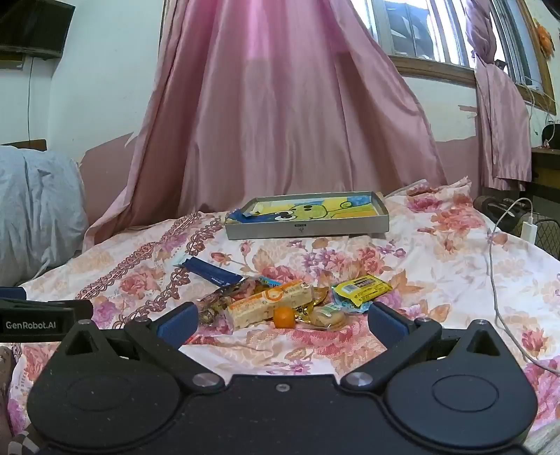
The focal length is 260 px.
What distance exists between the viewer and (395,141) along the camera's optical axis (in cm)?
64.8

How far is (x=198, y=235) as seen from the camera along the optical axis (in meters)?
0.586

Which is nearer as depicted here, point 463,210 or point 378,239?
point 378,239

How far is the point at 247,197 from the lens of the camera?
3.056ft

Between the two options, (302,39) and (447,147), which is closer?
(302,39)

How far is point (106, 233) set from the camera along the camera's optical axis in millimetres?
679

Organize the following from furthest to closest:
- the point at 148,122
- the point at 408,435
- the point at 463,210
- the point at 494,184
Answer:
the point at 494,184 → the point at 148,122 → the point at 463,210 → the point at 408,435

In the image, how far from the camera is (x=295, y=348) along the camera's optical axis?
0.302 metres

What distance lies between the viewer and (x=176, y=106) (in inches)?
27.80

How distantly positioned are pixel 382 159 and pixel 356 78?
29.5 centimetres

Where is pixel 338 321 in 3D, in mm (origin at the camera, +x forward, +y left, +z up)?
(333, -74, -107)

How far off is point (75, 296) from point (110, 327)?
0.183 meters

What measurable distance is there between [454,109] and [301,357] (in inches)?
38.13

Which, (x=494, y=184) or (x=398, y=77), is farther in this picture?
(x=494, y=184)

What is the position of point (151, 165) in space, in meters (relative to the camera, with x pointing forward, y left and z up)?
(0.728, 0.417, 0.240)

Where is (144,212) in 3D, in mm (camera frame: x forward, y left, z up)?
(806, 475, 96)

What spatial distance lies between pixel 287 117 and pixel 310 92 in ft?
0.373

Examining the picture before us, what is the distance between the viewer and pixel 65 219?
1.834 ft

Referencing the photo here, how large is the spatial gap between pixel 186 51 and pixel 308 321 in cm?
84.1

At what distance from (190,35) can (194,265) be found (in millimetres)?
729

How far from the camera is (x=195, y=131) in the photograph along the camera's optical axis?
753 millimetres

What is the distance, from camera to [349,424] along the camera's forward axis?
0.138ft

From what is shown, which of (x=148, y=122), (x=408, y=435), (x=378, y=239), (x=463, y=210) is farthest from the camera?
(x=148, y=122)
